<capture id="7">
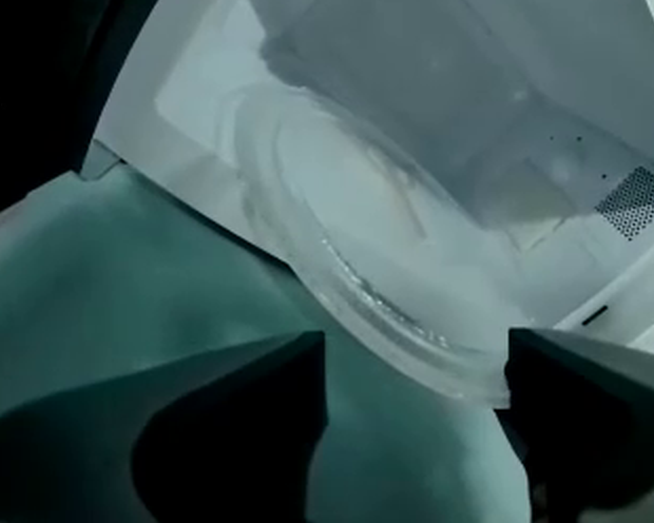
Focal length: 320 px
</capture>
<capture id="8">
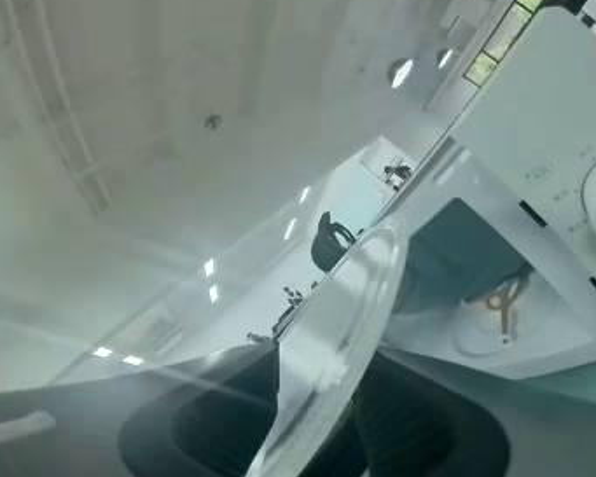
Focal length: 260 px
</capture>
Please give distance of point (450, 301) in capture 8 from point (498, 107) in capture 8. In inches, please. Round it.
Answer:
17 inches.
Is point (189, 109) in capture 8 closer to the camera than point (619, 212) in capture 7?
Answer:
No.
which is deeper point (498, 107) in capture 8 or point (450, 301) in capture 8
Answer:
Point (450, 301) in capture 8.
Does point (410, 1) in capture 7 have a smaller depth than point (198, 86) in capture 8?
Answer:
Yes.
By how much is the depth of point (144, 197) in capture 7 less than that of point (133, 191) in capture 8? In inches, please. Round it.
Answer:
93 inches.
